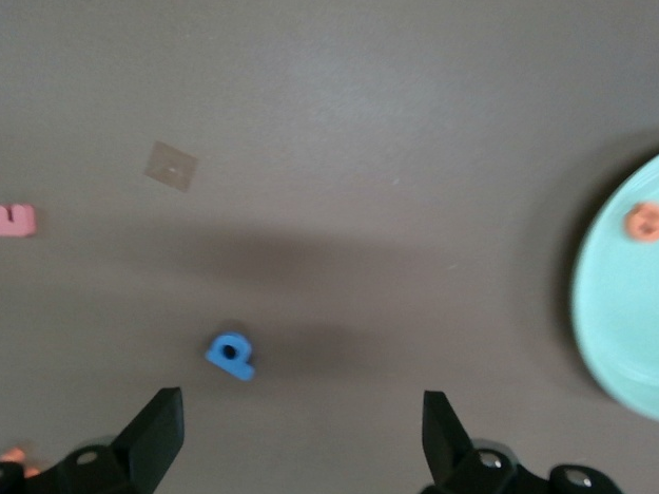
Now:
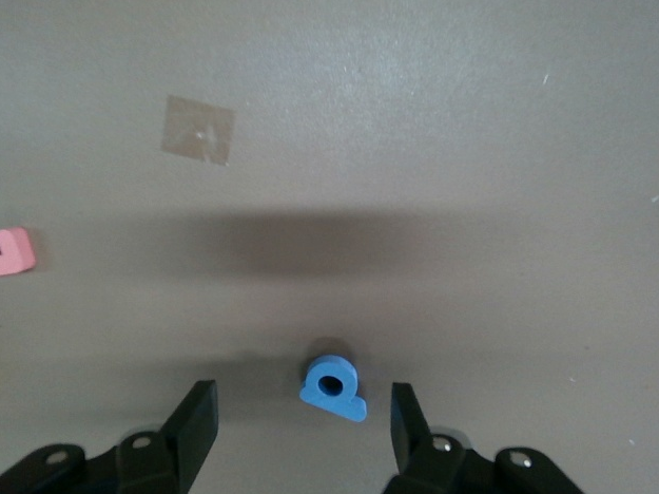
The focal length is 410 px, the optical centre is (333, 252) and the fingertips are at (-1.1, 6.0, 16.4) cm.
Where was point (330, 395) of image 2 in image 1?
[227, 359]
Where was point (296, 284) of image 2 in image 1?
[219, 280]
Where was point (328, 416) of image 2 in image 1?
[223, 373]
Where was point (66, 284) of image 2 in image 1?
[55, 251]
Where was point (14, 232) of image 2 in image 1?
[25, 208]
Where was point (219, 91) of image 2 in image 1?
[191, 145]
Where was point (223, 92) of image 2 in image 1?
[193, 146]
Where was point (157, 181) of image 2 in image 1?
[137, 193]
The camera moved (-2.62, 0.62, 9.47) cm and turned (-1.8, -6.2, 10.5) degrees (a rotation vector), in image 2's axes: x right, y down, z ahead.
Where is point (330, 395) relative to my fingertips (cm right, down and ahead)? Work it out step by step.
Same point in image 1: (227, 359)
Lens distortion: small
Corrected for the turn = (227, 359) rotated by (1.8, 6.2, -10.5) degrees = (293, 357)
Parallax in y = 357 - 395 = -38 px
Pixels from centre = 357 - 252 = 105 px
Depth = (focal length * move down - pixels from centre * move ahead) / parallax = (410 * 0.62 - 105 * 9.47) / (-38) = (254.2 - 994.35) / (-38) = -740.15 / (-38) = 19.5 cm
Right of the camera = (x - centre x) * depth / focal length = (330 - 333) * 19.5 / 410 = -0.1 cm
Down from the camera = (y - centre y) * depth / focal length = (395 - 252) * 19.5 / 410 = 6.8 cm
From the fingertips = (right, down, depth) - fingertips = (-0.1, 6.8, 19.5) - (-1.1, 6.0, 16.4) = (1.0, 0.8, 3.1) cm
Would closing now pinch that exact spot? no
